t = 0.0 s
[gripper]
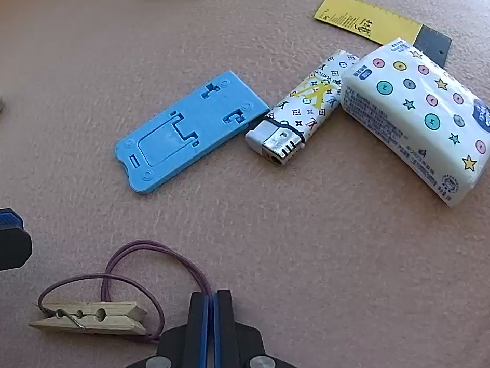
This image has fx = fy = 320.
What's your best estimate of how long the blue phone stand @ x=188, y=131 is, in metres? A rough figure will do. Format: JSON {"result_m": 0.08}
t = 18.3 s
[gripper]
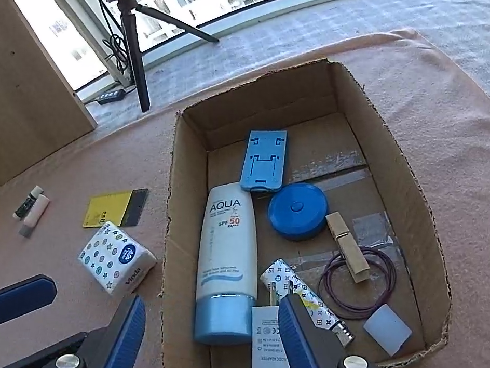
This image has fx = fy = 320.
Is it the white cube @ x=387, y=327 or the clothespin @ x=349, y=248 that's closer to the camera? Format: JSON {"result": "white cube"}
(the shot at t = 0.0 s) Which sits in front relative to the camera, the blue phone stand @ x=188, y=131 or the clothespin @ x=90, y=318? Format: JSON {"result": "clothespin"}
